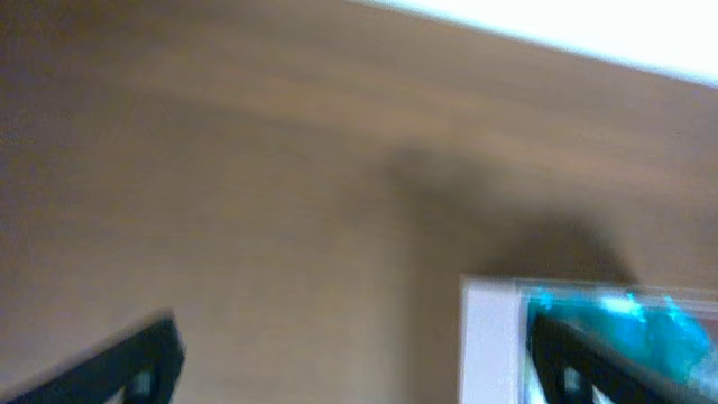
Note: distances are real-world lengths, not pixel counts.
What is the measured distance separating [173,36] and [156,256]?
0.203 metres

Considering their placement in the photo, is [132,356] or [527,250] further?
[527,250]

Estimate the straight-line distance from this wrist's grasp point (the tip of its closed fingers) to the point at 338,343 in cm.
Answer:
24.0

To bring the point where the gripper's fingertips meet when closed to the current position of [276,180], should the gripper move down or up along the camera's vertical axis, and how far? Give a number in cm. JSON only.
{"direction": "up", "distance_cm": 5.4}

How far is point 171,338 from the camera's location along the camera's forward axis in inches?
3.52

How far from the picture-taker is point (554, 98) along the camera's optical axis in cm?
37.4

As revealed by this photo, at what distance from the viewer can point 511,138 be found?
36.2 cm

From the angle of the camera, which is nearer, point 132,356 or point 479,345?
point 132,356

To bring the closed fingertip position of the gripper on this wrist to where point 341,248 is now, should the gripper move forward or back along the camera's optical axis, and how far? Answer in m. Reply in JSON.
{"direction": "forward", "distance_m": 0.233}

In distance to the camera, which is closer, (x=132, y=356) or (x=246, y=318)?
(x=132, y=356)

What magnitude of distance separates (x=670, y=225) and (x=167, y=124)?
503 mm

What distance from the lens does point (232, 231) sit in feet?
1.047

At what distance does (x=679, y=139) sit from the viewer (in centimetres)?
38.5

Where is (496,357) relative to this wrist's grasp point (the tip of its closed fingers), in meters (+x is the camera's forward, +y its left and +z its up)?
(0.182, -0.105, -0.085)

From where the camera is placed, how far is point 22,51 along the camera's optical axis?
0.320 meters

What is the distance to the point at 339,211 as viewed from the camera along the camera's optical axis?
1.091 feet

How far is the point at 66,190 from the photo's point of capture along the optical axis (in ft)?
1.010

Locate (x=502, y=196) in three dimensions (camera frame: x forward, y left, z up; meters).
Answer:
(0.353, -0.137, 0.006)

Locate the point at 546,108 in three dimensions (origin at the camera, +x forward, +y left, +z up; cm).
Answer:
(37.2, -19.1, 9.7)

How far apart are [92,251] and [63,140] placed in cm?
10.1

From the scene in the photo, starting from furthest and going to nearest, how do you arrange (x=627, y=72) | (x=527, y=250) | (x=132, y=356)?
(x=627, y=72)
(x=527, y=250)
(x=132, y=356)

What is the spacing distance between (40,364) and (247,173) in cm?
22.2

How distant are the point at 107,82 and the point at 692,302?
0.601 m

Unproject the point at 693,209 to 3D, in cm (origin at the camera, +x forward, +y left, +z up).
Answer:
(37.6, -34.8, -0.7)

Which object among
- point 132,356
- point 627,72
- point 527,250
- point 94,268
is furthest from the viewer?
point 627,72

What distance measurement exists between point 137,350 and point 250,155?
270mm

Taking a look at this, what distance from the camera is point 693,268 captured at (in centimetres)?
36.7
